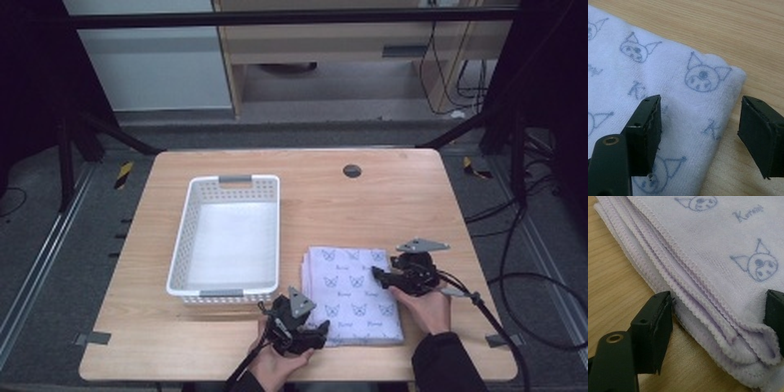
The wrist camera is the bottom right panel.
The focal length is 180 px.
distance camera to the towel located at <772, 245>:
0.097 m
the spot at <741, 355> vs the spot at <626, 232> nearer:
The spot at <741, 355>
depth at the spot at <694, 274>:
0.086 m
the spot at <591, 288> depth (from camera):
0.121 m
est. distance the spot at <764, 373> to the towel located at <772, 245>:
0.068 m
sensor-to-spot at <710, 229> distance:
0.100 m
